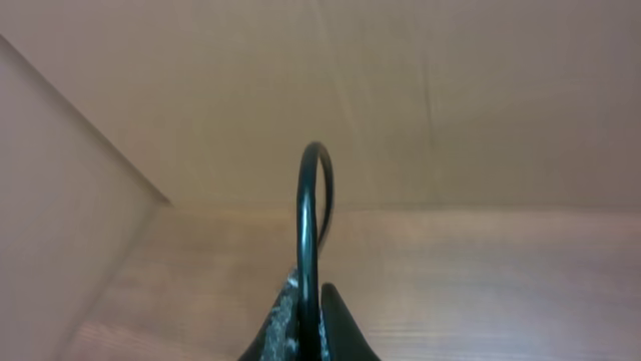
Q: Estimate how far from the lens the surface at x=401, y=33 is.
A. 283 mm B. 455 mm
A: B
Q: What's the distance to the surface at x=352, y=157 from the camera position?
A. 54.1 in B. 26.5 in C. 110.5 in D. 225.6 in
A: B
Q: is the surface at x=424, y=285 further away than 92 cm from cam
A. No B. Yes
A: A
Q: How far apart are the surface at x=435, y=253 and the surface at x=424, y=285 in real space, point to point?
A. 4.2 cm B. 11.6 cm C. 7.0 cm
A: C
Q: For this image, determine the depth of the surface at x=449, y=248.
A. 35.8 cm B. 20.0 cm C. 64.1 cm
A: C
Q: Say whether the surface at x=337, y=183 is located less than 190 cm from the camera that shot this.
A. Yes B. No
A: A
